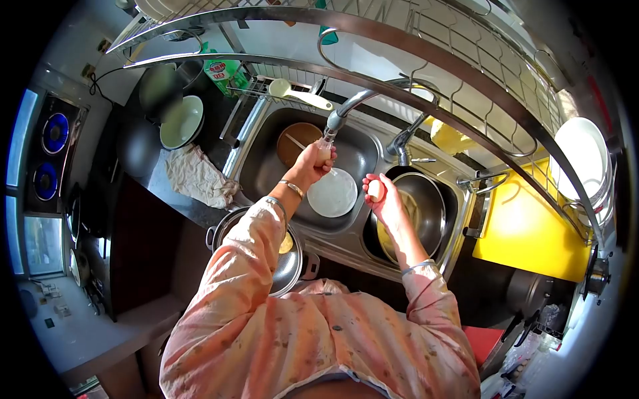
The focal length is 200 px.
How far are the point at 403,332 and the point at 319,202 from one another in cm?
54.2

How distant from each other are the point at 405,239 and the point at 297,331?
0.955 feet

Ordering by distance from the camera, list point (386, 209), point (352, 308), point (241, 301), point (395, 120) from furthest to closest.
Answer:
point (395, 120) > point (386, 209) > point (352, 308) > point (241, 301)

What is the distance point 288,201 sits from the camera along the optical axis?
15.43 inches

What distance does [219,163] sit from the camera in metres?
0.610

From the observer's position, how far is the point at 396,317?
0.302 metres

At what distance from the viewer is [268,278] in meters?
0.307

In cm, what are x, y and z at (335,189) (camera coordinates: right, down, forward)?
(5.8, -4.3, 74.4)

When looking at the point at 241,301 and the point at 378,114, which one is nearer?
the point at 241,301

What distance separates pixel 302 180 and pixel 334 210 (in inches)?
13.06

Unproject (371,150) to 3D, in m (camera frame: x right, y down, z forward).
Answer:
(0.185, -0.184, 0.709)

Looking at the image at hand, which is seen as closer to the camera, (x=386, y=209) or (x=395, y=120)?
(x=386, y=209)

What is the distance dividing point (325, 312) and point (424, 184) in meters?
0.532

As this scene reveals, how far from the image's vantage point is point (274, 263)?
341 mm

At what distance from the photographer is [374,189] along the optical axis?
477 mm

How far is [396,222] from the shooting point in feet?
1.382

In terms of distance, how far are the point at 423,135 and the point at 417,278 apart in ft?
1.523

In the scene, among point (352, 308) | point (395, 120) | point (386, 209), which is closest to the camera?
point (352, 308)

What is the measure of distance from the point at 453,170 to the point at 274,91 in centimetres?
60.4

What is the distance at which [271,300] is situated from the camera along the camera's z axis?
0.332 metres

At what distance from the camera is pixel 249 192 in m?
0.736

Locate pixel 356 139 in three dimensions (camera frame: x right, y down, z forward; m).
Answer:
(0.134, -0.223, 0.714)

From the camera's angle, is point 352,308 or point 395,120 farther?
point 395,120
